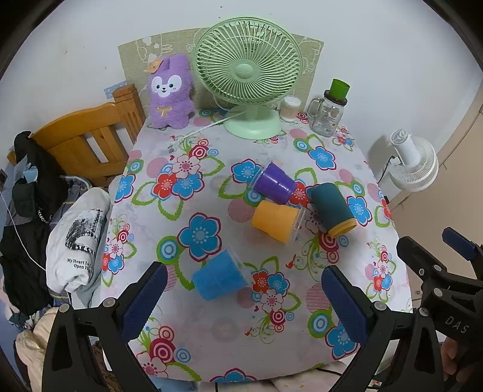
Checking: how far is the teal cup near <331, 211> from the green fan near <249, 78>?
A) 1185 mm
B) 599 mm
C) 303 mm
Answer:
C)
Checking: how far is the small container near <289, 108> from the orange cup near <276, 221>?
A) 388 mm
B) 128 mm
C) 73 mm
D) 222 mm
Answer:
A)
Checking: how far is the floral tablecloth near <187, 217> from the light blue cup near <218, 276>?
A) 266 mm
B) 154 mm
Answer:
B)
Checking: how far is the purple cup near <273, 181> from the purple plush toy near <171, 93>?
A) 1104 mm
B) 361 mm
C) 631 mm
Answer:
B)
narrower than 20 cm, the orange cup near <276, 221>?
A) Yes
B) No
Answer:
A)
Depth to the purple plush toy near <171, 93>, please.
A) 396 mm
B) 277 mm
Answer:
A)
